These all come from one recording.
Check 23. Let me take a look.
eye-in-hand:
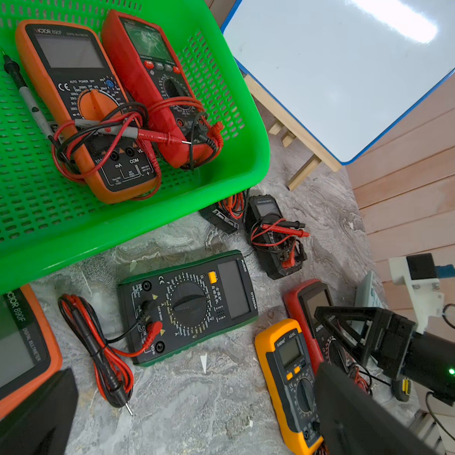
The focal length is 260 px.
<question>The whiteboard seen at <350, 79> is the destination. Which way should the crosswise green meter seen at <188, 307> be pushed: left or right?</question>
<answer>Right.</answer>
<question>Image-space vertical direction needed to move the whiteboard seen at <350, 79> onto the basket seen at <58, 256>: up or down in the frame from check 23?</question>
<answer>Down.</answer>
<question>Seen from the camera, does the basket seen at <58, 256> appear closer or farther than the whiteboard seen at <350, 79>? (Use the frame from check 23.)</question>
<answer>Closer.</answer>
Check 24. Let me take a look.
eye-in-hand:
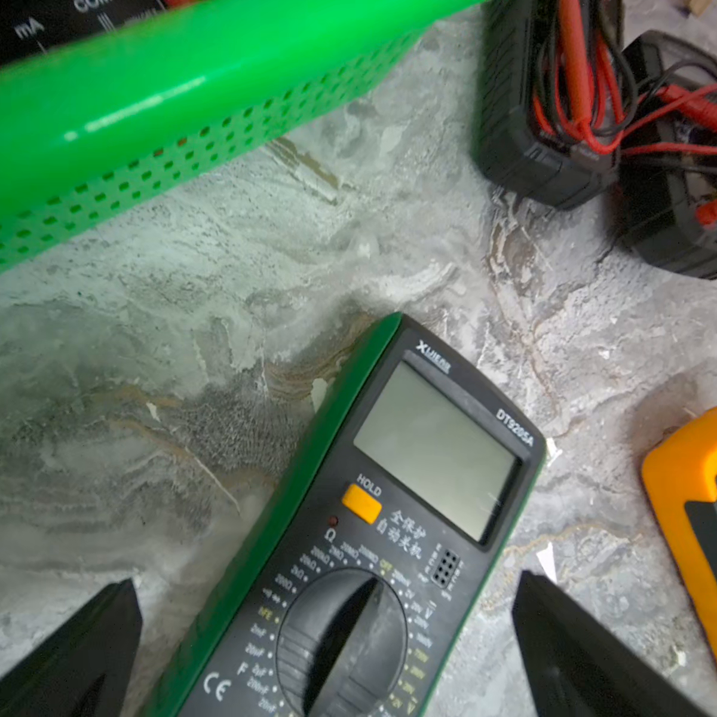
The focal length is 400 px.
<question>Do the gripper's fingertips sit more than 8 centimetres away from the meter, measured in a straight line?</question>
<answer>No.</answer>
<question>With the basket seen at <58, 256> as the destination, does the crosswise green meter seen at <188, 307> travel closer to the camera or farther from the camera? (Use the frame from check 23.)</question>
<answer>Closer.</answer>
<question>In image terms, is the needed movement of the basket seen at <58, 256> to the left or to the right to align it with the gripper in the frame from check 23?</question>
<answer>Right.</answer>
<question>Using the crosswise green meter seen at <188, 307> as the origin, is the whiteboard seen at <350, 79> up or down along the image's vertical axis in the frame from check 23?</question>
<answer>Up.</answer>
